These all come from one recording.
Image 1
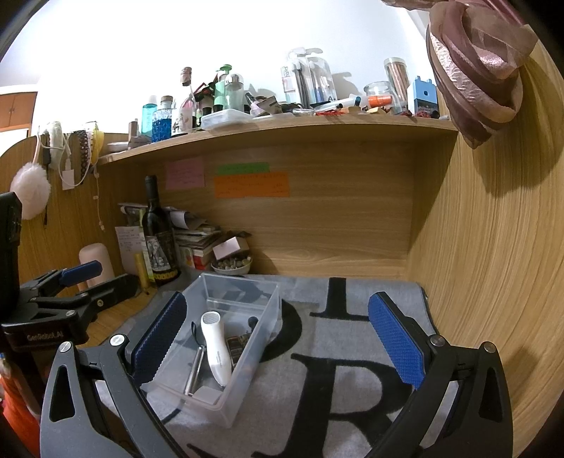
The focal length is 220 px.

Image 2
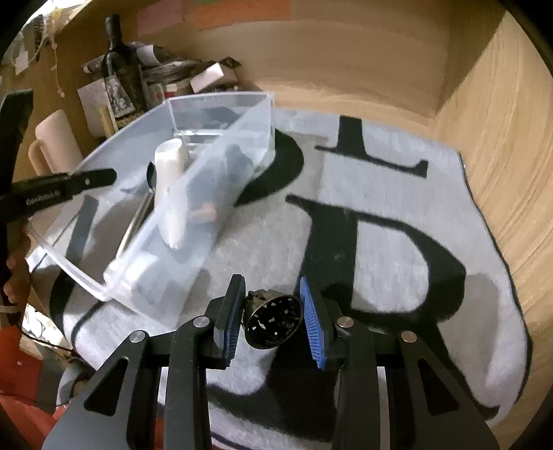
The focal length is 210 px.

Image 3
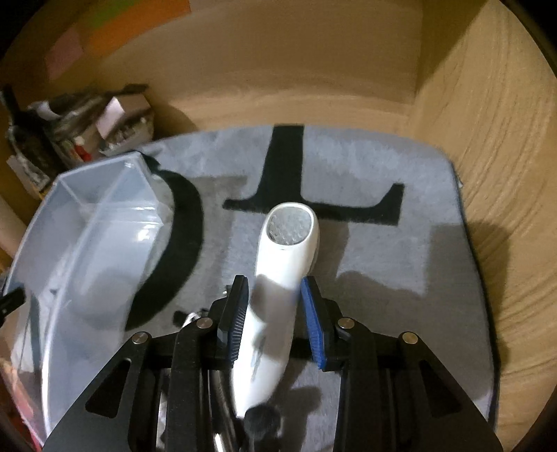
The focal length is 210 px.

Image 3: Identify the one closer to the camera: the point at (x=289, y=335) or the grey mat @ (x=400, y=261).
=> point at (x=289, y=335)
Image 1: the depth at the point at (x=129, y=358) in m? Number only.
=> 0.061
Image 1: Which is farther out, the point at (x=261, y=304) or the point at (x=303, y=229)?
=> point at (x=303, y=229)
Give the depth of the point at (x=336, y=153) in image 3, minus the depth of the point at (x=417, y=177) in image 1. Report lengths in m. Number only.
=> -0.200
